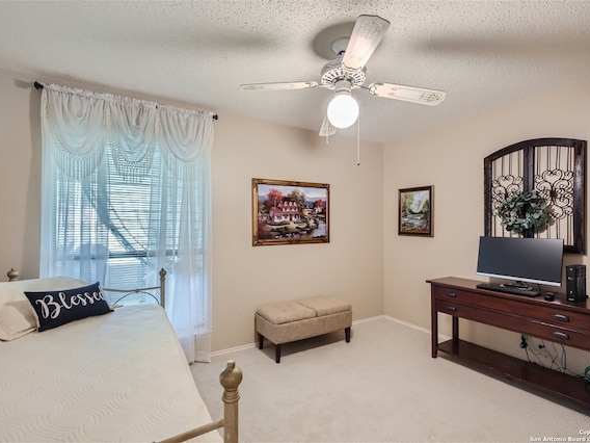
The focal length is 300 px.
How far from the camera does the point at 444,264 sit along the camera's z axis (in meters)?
3.69

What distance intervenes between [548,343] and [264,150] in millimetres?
3354

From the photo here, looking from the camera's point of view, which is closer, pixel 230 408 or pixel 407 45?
pixel 230 408

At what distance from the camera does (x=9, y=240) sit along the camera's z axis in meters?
2.38

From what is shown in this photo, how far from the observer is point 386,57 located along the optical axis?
7.03ft

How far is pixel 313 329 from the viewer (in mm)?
3235

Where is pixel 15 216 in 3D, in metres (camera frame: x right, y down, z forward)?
(-2.21, -0.04, 2.40)

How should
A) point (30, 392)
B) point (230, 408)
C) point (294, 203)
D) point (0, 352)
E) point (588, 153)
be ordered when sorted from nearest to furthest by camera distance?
point (230, 408) < point (30, 392) < point (0, 352) < point (588, 153) < point (294, 203)

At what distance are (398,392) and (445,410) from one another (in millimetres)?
354

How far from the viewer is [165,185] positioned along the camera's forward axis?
9.44ft

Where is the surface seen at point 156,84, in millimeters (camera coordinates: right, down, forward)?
(-1186, -1166, 2595)

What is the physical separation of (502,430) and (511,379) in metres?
0.67

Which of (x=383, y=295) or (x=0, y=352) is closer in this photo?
(x=0, y=352)

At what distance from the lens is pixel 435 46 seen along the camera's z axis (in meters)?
2.02

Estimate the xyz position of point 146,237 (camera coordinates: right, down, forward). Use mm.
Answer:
(-1380, 151, 2829)

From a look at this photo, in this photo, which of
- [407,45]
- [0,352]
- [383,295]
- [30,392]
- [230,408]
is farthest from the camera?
[383,295]

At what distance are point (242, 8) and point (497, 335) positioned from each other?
3657 mm

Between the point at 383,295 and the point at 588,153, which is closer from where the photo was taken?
the point at 588,153

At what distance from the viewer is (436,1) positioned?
161 centimetres

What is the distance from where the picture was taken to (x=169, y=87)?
265 cm

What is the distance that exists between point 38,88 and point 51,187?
2.57 ft

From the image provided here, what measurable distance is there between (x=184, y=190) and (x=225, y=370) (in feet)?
7.43

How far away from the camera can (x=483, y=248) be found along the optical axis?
300 centimetres
